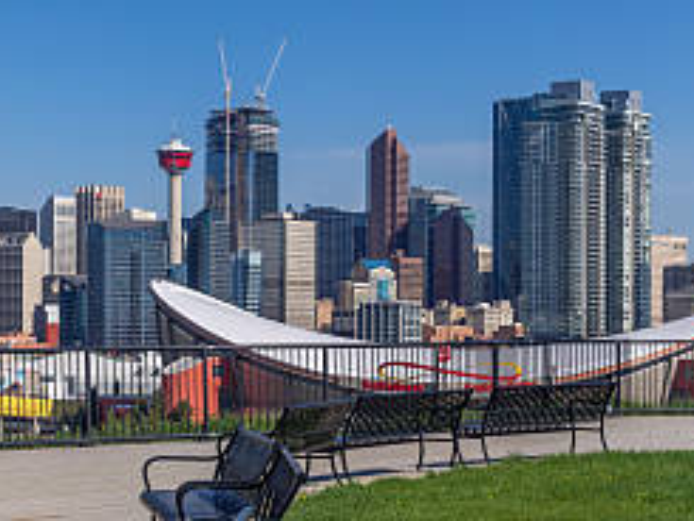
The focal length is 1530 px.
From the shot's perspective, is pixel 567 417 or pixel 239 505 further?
pixel 567 417

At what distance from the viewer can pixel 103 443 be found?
1545 cm

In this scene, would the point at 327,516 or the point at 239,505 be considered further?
the point at 327,516

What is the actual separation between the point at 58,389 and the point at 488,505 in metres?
8.68

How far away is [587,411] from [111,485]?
4436mm

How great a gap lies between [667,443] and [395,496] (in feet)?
19.7

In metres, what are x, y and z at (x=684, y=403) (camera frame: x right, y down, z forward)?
(4.43, 1.88, 20.20)

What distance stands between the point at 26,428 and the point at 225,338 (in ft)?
118

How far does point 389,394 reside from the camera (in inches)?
475

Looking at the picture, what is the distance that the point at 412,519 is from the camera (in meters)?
9.46

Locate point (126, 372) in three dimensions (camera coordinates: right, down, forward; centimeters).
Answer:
(-247, 125, 1699)

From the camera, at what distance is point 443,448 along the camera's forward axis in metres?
14.9

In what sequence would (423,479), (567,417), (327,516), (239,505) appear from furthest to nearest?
(567,417) → (423,479) → (327,516) → (239,505)

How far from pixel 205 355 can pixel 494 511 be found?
685 centimetres

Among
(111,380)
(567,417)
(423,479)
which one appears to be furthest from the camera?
(111,380)

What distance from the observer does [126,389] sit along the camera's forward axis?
1679cm

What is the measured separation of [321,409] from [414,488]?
0.89 metres

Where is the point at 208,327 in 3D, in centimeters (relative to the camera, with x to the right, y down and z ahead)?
(-485, 232, 5321)

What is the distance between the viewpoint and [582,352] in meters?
23.3

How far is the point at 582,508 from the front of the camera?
9.84 metres

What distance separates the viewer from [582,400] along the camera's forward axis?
542 inches

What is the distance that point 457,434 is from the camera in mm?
13041
